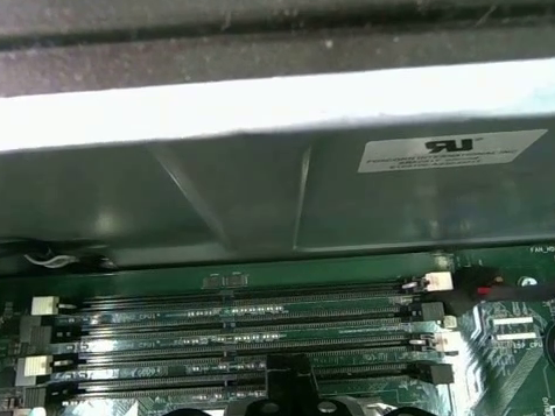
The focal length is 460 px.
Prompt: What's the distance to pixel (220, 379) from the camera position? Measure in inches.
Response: 6.9 in

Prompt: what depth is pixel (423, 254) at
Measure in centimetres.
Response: 18.2 cm

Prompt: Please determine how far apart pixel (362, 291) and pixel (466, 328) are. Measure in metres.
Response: 0.042 m

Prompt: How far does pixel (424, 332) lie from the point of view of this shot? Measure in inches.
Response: 6.6 in

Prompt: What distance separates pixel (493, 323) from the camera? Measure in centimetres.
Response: 17.9 cm

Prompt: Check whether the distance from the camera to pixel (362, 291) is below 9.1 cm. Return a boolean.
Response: false

